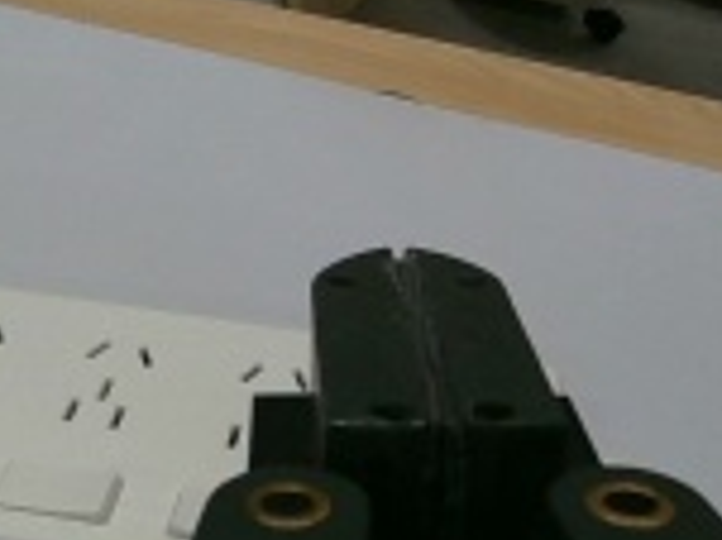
Depth-wise, the surface at x=222, y=54 or the surface at x=628, y=427: which comes first? Answer: The surface at x=628, y=427
Depth-wise, the surface at x=188, y=499 or the surface at x=504, y=2: which comes first? Answer: The surface at x=188, y=499
Depth-wise, the surface at x=408, y=293 or the surface at x=231, y=456: which comes first? Answer: The surface at x=408, y=293
From the camera, how far is the surface at x=614, y=346? Answer: 335 mm
